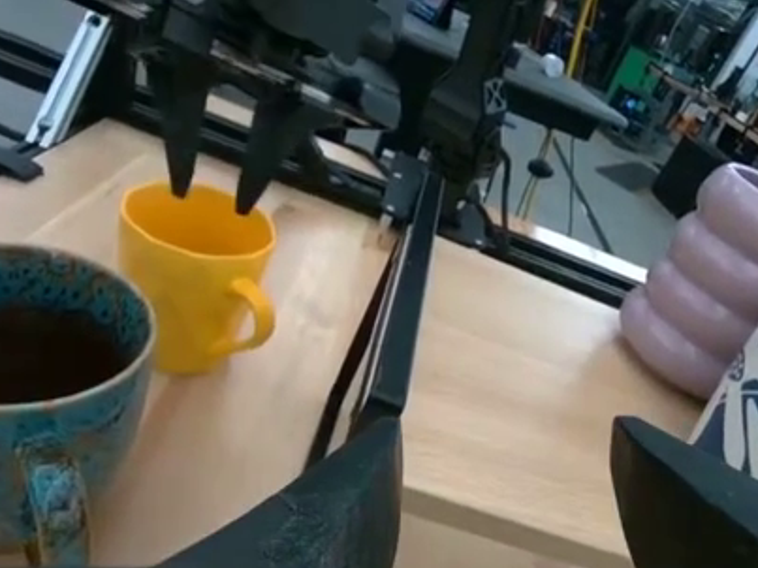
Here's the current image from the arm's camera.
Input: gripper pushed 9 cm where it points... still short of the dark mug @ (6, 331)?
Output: yes
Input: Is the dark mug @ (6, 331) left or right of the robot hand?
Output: Left, that's it.
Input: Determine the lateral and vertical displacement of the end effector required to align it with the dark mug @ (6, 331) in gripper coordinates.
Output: You'd move 21.0 cm left and 3.8 cm down.
